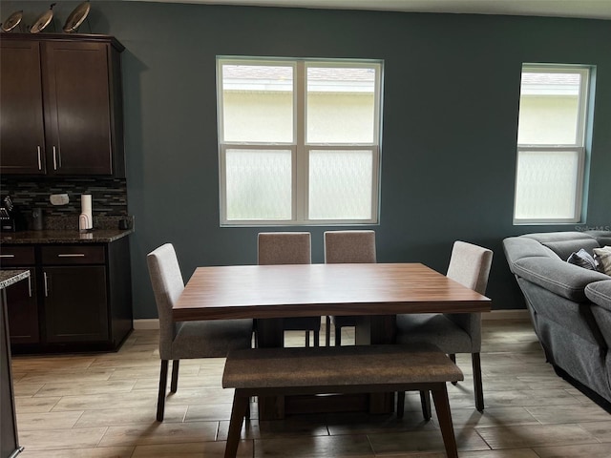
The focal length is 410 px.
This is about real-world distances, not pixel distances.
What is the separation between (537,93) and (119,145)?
12.1ft

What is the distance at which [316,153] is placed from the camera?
361 cm

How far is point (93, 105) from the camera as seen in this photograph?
307 centimetres

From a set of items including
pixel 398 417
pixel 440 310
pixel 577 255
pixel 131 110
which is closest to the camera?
pixel 440 310

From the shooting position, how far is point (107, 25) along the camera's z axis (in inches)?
128

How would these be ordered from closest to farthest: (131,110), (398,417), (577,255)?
(398,417) < (577,255) < (131,110)

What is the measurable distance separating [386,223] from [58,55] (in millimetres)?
2883

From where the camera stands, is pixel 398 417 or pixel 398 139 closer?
pixel 398 417

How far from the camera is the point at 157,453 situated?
1.89m

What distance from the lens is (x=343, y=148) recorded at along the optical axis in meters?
3.61

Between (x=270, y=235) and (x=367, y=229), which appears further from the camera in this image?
(x=367, y=229)

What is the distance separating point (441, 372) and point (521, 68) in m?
3.08

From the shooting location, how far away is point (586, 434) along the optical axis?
2039 millimetres

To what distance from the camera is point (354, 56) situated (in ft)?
11.4

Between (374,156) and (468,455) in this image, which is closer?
(468,455)

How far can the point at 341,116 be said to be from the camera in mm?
3607

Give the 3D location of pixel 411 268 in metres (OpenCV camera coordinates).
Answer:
(0.67, 0.25, 2.57)

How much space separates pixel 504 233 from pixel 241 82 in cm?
272

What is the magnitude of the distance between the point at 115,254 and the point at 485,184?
317 centimetres

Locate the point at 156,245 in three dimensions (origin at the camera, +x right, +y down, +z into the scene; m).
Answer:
(-1.27, 0.14, 3.49)

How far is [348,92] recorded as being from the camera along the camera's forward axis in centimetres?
359

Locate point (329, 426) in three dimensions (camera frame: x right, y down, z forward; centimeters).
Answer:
(12, 101, 210)

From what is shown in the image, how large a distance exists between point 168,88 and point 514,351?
11.2 ft
